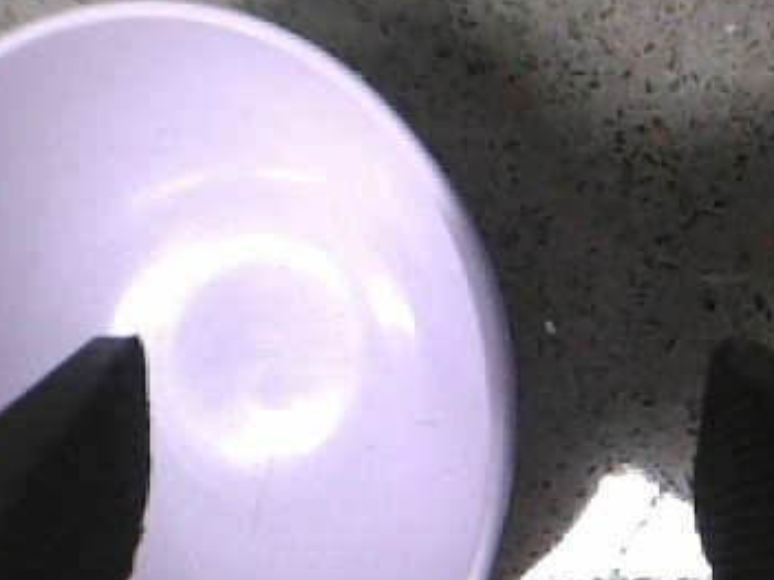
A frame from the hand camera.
If you want to line up with the bowl near (164, 170), is it a left or a right move? Confirmed: left.
Distance the end effector must still advance to draw level with the bowl near (164, 170)? 9.9 centimetres or so.
